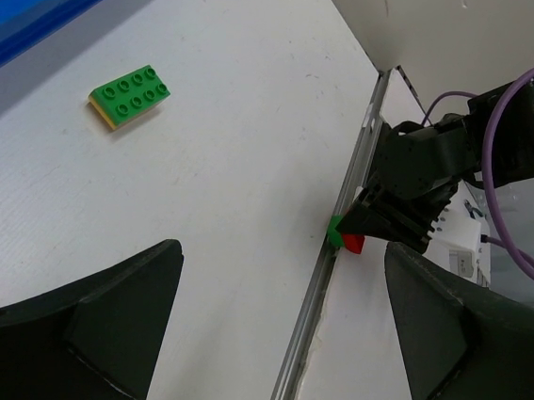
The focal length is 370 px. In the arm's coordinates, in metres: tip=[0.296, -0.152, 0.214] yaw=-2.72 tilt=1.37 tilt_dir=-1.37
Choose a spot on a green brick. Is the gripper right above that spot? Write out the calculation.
Green brick: pixel (138, 90)
Spot straight below the gripper: (94, 300)
Error right in the picture ≈ -0.010 m (as if seen from straight overhead; perspective puts the point's pixel right of the landing spot)
Error up in the picture ≈ 0.175 m
Picture right, in the arm's axes = (cos(yaw), sin(yaw)) = (cos(-2.72), sin(-2.72)) = (-0.912, -0.409)
Picture up, in the arm's axes = (-sin(yaw), cos(yaw)) = (0.409, -0.912)
Move = error right * picture right + error up * picture up = -0.010 * (-0.912, -0.409) + 0.175 * (0.409, -0.912) = (0.081, -0.156) m
Goal = tip + move = (0.296, -0.152) + (0.081, -0.156) = (0.377, -0.308) m
Distance to move = sqrt(0.081^2 + (-0.156)^2) = 0.176 m
Lined up (within 0.02 m)? 0.176 >= 0.02, so no
